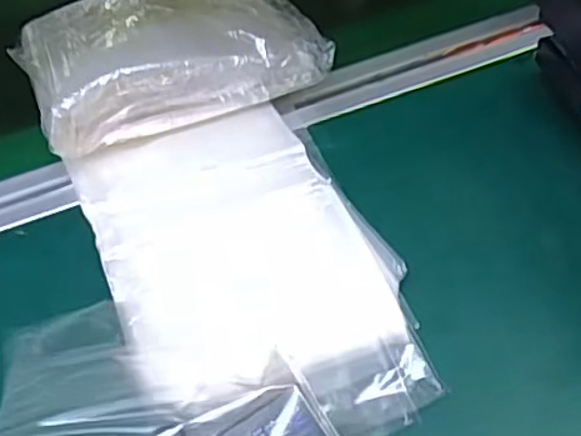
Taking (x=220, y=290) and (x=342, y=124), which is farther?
(x=342, y=124)

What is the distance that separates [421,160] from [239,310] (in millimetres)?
152

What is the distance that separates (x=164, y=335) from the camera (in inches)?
13.27

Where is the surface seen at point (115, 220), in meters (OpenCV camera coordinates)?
(-0.095, 0.001, 0.389)

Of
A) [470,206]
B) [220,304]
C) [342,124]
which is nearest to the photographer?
[220,304]

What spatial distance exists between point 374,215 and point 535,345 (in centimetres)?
10.9

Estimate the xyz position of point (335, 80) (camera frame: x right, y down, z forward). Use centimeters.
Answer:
(2.9, -9.2, 49.5)

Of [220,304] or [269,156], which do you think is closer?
[220,304]

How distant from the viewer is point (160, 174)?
414mm

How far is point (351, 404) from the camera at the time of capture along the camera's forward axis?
0.320 meters

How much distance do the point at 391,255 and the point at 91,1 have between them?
265 mm

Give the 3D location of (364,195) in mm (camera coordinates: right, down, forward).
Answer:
(41, -12, 415)

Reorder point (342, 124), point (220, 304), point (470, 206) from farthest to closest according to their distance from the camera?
point (342, 124) > point (470, 206) > point (220, 304)

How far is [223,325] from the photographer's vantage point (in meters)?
0.342

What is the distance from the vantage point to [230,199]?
0.399 metres

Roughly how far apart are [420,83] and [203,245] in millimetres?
191

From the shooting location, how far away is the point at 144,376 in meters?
0.312

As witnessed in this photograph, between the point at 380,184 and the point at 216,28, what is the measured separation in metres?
0.134

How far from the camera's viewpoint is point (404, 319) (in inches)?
13.74

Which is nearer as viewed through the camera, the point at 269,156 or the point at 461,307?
the point at 461,307

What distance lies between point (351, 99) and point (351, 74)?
36 mm

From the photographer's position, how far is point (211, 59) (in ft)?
1.389

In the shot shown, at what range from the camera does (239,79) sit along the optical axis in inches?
17.05
